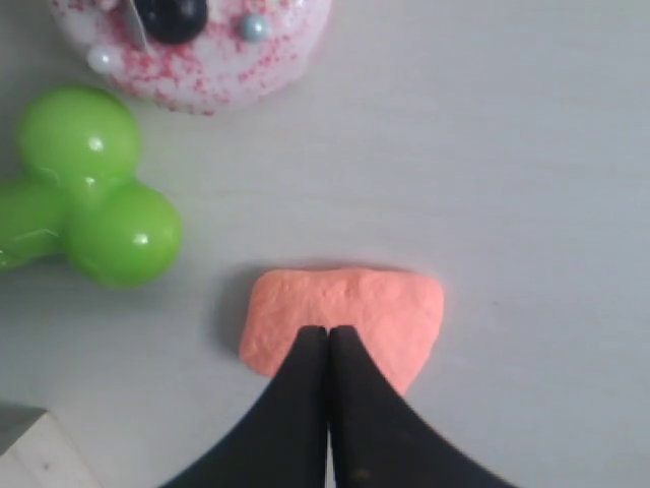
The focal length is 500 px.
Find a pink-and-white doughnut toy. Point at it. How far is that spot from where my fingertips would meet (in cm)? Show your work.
Where the fingertips would meet: pixel (330, 365), depth: about 12.0 cm
Pink-and-white doughnut toy: pixel (194, 46), depth: about 10.9 cm
Ahead = object depth - fingertip depth = 10.9 - 12.0 = -1.1 cm
Right of the fingertips: about -2.9 cm
Down from the fingertips: about -7.2 cm
Distance = sqrt(ahead^2 + right^2 + down^2) = sqrt((-1.1)^2 + (-2.9)^2 + (-7.2)^2) = 7.8 cm
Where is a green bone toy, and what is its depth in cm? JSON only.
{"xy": [86, 194], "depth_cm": 13.3}
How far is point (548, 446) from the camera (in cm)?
16.7
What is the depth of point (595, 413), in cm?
16.2
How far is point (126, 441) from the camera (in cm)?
18.3
